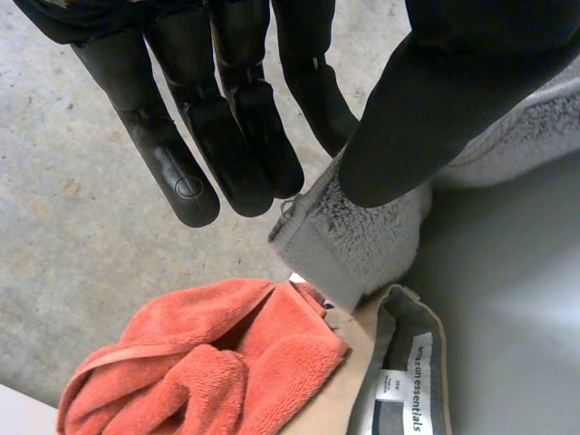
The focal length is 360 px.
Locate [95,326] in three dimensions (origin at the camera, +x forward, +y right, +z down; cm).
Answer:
(60.5, -33.5, 18.2)

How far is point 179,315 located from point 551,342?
0.285 m

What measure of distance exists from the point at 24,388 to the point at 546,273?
73.4 cm

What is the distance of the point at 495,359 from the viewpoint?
0.215 metres

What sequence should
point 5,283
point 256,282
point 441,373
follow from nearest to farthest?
1. point 441,373
2. point 256,282
3. point 5,283

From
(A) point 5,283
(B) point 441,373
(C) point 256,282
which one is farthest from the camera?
(A) point 5,283

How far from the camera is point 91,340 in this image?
23.75 inches

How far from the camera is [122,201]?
0.619m

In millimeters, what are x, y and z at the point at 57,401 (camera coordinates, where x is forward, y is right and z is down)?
(589, -390, 303)

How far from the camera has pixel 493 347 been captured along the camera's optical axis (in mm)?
219

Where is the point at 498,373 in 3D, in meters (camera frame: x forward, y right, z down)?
(0.209, 0.123, 0.091)

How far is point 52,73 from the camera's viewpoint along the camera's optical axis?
59.5cm

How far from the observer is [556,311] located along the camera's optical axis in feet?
0.676

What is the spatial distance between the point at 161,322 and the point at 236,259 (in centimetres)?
34.3

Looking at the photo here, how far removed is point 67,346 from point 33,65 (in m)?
0.474

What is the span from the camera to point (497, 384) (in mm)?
206

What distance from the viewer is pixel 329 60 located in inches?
28.51

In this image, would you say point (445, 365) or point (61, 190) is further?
point (61, 190)

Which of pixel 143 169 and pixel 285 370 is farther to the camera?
pixel 143 169

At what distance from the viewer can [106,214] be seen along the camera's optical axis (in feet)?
2.007

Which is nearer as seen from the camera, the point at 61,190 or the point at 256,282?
the point at 256,282

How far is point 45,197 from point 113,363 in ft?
1.402

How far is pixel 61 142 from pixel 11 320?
0.303 m
